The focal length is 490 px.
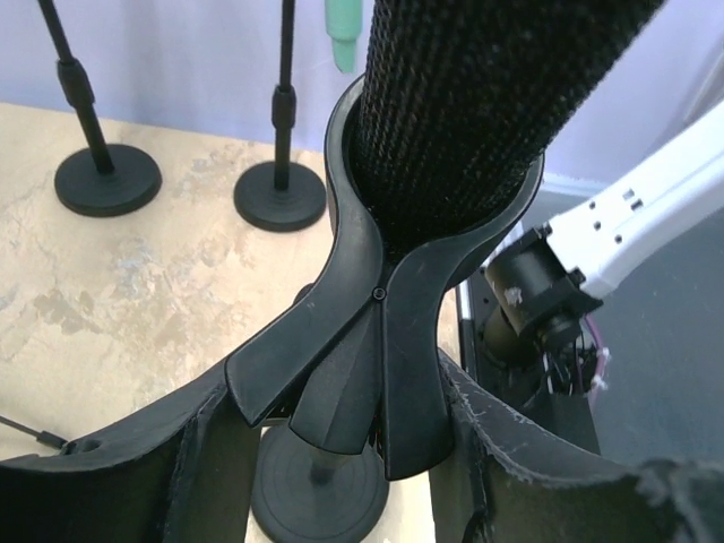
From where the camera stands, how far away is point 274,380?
0.333 ft

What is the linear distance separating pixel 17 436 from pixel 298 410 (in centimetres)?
40.8

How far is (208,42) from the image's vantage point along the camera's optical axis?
57.9 centimetres

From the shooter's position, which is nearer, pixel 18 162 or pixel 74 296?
pixel 74 296

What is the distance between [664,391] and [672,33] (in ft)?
1.337

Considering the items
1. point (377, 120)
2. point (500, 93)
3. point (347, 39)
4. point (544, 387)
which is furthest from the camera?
point (544, 387)

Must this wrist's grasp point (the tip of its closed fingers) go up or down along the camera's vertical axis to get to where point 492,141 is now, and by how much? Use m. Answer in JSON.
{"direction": "up", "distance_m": 0.049}

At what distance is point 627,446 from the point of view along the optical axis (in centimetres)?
44.9

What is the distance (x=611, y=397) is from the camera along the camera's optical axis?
0.479 meters

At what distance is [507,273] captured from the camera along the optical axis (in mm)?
414

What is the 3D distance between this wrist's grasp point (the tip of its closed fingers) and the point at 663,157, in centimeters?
30.9

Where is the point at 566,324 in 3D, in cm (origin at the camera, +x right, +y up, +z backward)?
(17.2, -4.4, -40.3)

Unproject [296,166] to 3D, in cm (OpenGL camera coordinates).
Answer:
(-8.0, 12.9, -60.3)

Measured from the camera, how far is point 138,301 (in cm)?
47.7

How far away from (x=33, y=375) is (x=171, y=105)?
37.6 cm

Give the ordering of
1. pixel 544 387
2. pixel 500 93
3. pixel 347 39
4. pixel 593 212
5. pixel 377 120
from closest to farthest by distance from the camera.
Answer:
pixel 500 93 < pixel 377 120 < pixel 593 212 < pixel 347 39 < pixel 544 387

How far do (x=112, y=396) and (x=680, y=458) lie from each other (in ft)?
1.710

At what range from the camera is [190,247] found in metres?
0.526

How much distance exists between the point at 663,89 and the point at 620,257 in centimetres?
38.2

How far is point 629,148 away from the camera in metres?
0.662

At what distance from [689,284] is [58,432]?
0.693 m

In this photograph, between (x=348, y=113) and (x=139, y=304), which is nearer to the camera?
(x=348, y=113)

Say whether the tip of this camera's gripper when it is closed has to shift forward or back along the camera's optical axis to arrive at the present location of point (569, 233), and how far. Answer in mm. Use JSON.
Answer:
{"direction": "forward", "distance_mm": 224}

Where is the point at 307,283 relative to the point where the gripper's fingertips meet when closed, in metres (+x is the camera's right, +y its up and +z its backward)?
(-0.054, 0.013, -0.371)

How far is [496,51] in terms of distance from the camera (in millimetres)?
70

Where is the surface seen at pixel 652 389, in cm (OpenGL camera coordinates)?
(30.1, -12.2, -49.1)
